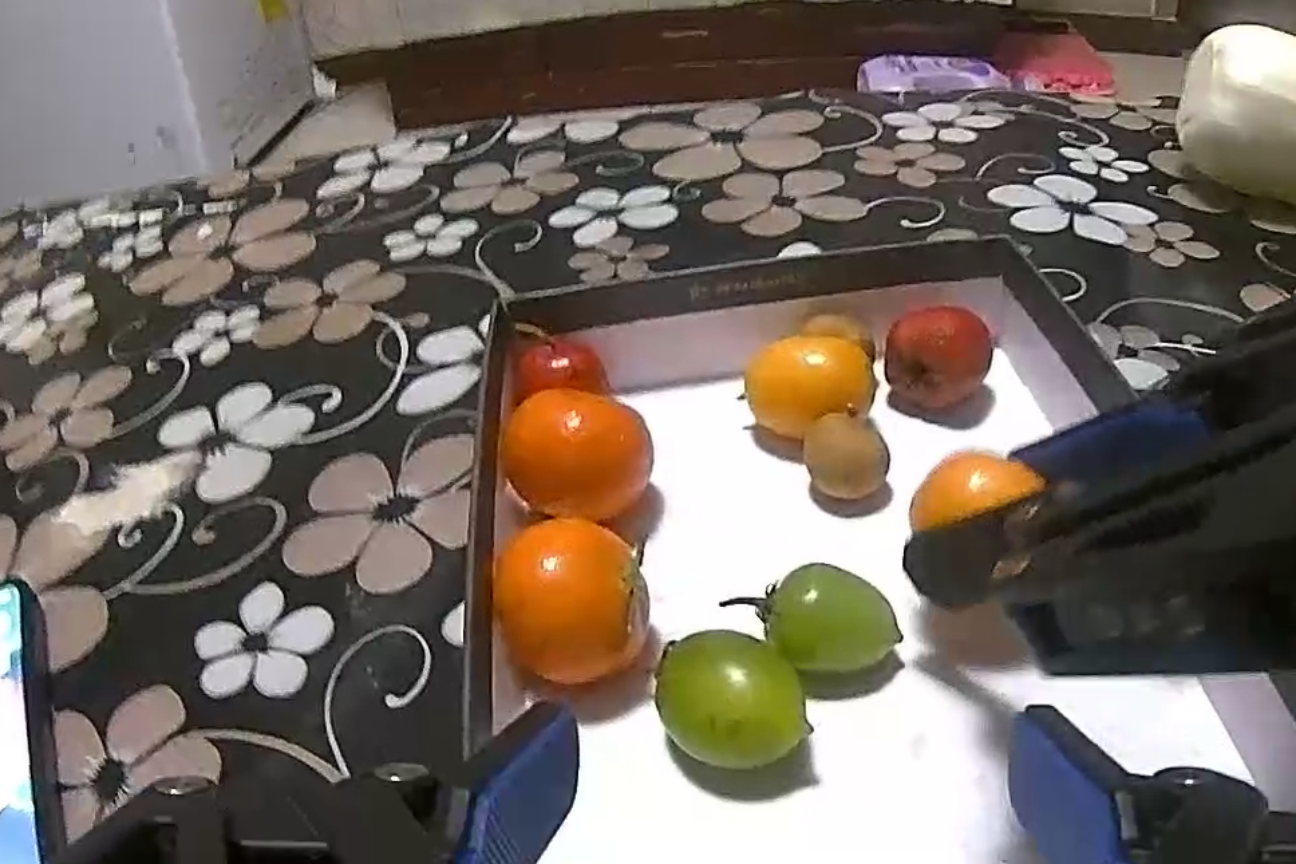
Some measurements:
Distance of the tray at (1078, 347) from the lens?
~29.0 centimetres

Determine whether the green fruit at (729, 695) is narrower than 6 centimetres.
yes

Could you estimate how far the green fruit at (729, 695) is from the camera?
~21.1 centimetres

